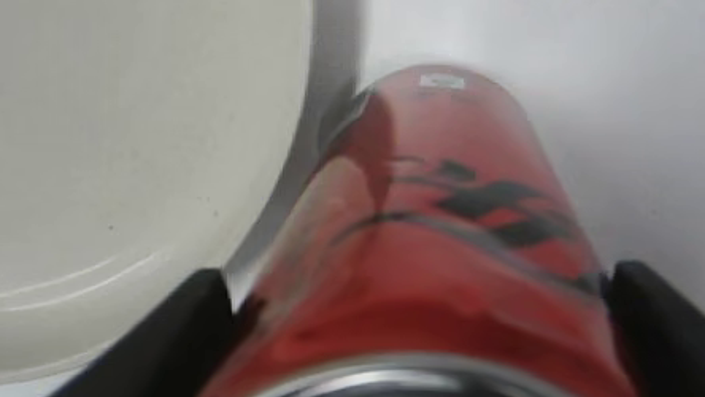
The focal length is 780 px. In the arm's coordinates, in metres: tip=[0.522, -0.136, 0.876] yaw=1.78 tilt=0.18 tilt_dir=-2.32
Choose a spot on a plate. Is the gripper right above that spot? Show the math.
Plate: at (92, 56)
Where the gripper would land: (421, 331)
Gap right in the picture ≈ -0.093 m
Gap up in the picture ≈ 0.030 m
Picture right, in the arm's axes = (cos(yaw), sin(yaw)) = (cos(1.78), sin(1.78)) = (-0.208, 0.978)
Picture up, in the arm's axes = (-sin(yaw), cos(yaw)) = (-0.978, -0.208)
Move = gap right × picture right + gap up × picture up = -0.093 × (-0.208, 0.978) + 0.030 × (-0.978, -0.208) = (-0.010, -0.097) m
Target = tip + move = (0.522, -0.136) + (-0.010, -0.097) = (0.512, -0.233) m
Distance to move = √((-0.010)² + (-0.097)²) = 0.098 m
Lined up (within 0.02 m)? 0.098 ≥ 0.02, so no
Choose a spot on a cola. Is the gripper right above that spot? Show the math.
Cola: at (442, 251)
Where the gripper would land: (421, 331)
Gap right in the picture ≈ 0.005 m
Gap up in the picture ≈ 0.023 m
Picture right, in the arm's axes = (cos(yaw), sin(yaw)) = (cos(1.78), sin(1.78)) = (-0.208, 0.978)
Picture up, in the arm's axes = (-sin(yaw), cos(yaw)) = (-0.978, -0.208)
Move = gap right × picture right + gap up × picture up = 0.005 × (-0.208, 0.978) + 0.023 × (-0.978, -0.208) = (-0.024, 0.000) m
Target = tip + move = (0.522, -0.136) + (-0.024, 0.000) = (0.498, -0.136) m
Distance to move = √((-0.024)² + 0.000²) = 0.024 m
Lined up (within 0.02 m)? 0.024 ≥ 0.02, so no
